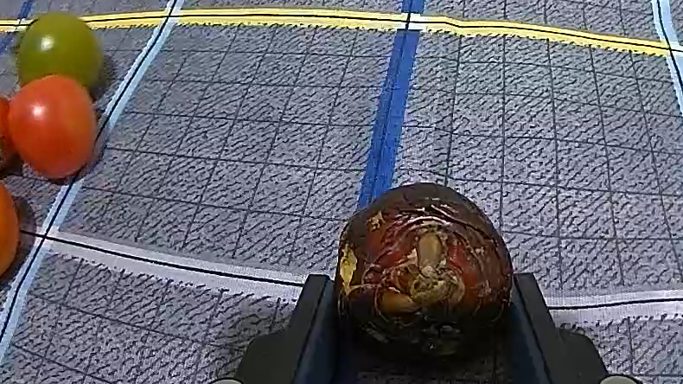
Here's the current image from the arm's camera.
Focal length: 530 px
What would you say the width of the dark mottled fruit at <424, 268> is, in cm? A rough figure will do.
Approx. 4 cm.

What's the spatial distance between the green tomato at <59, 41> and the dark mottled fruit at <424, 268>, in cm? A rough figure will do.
Approx. 16 cm.

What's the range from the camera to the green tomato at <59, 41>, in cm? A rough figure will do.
Approx. 16 cm.

